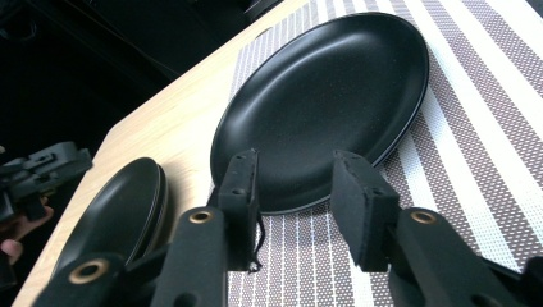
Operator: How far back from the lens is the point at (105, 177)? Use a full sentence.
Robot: The point at (105, 177) sits 22.2 inches from the camera.
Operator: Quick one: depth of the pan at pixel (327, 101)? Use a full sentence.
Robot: The estimated depth of the pan at pixel (327, 101) from the camera is 10.2 inches.
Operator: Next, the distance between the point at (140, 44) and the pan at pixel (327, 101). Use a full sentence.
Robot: The pan at pixel (327, 101) lies at a distance from the point at (140, 44) of about 69.6 inches.
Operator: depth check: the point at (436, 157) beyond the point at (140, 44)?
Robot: No.
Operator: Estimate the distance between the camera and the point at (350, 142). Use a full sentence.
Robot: The estimated depth of the point at (350, 142) from the camera is 8.5 inches.
